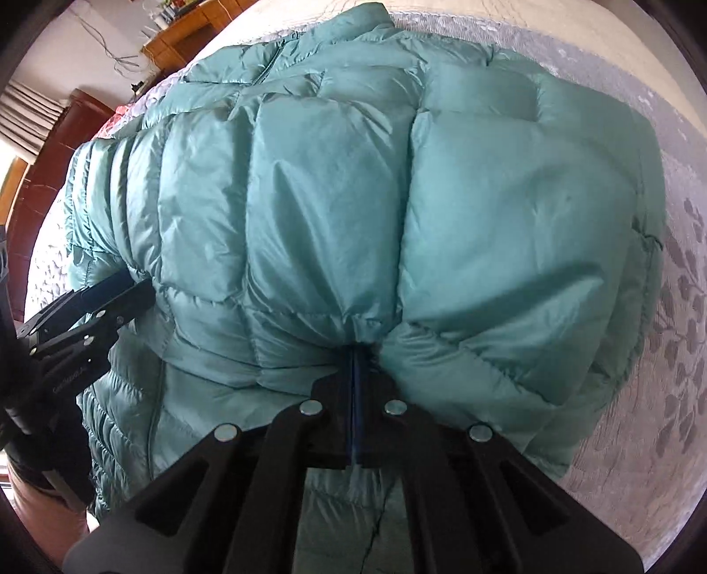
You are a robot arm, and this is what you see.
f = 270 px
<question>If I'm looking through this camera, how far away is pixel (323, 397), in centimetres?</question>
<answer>That's 8.8 cm.</answer>
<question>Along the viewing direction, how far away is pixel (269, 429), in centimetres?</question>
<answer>Around 6.8 cm.</answer>
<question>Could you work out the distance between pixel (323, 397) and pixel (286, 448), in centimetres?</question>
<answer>Roughly 2.8 cm.</answer>
